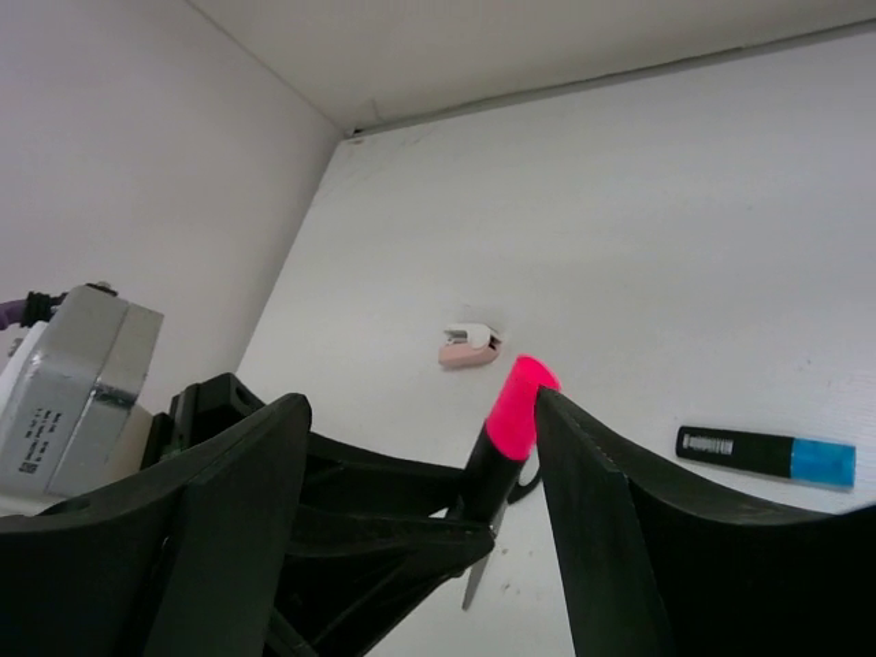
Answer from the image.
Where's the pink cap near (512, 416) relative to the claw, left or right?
Right.
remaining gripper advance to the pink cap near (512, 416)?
Roughly 25 millimetres ahead of the tips.
